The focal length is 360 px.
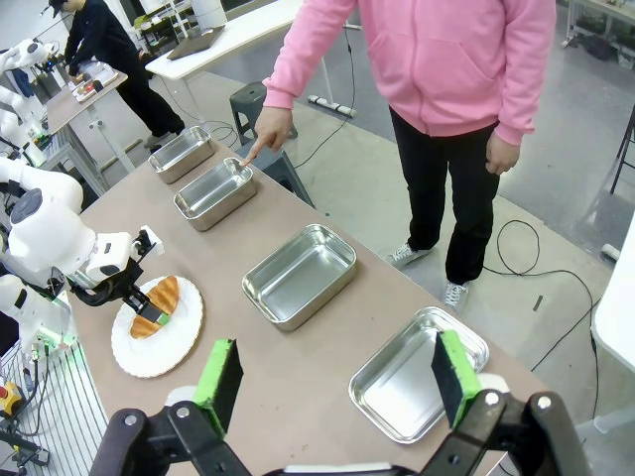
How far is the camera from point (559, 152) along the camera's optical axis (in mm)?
1837

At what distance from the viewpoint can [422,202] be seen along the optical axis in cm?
132.8

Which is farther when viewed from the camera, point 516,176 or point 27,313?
point 516,176

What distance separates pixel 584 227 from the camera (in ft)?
4.918

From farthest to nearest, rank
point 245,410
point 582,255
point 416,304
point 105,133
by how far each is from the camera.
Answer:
point 105,133
point 582,255
point 416,304
point 245,410

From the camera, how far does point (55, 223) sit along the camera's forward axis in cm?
41.0

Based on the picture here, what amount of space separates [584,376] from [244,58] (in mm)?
4255

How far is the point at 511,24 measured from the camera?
52.9 cm

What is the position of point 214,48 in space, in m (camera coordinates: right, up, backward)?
(-0.562, 1.069, -1.695)

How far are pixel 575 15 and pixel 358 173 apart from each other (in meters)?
3.401

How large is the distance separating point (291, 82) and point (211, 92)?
3.049 m

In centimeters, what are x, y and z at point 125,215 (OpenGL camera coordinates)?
(-54.3, 8.2, -91.1)

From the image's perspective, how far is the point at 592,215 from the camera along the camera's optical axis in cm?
152.4

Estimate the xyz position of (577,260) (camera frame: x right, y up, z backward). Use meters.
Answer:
(1.247, -0.074, -1.410)

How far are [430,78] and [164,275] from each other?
731 mm

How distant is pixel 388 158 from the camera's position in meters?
2.165

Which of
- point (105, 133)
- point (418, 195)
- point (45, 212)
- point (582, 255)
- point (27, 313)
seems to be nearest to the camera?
point (45, 212)

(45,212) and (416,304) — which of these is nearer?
(45,212)

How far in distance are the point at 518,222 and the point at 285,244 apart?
1.455m

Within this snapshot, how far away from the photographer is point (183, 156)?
101.5 centimetres

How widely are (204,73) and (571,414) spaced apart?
4451mm

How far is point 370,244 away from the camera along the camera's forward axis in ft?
5.920

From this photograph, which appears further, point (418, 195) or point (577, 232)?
point (577, 232)
